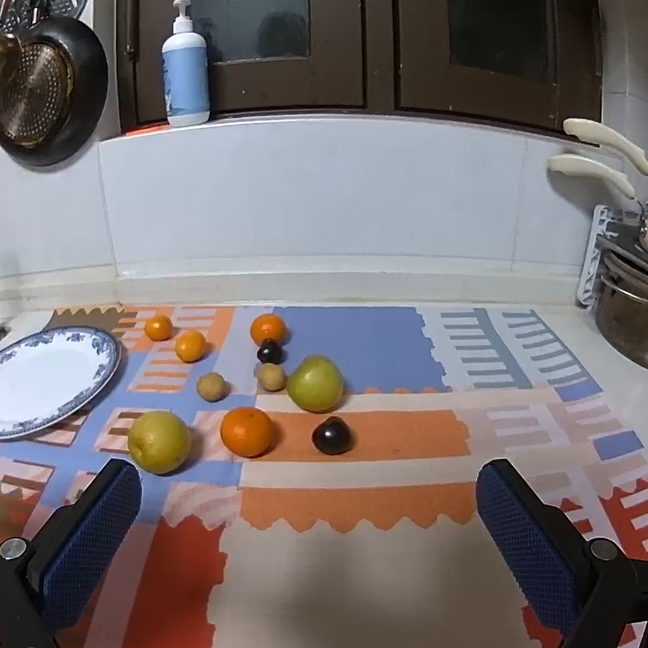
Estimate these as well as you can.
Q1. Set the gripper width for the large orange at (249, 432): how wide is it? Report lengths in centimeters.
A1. 4.2 centimeters

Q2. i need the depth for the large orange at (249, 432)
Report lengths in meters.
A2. 0.294 meters

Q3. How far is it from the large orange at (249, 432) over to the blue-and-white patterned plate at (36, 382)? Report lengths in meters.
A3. 0.282 meters

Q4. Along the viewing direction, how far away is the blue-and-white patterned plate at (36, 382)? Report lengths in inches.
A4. 15.2 inches

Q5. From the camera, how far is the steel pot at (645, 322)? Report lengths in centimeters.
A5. 37.3 centimeters

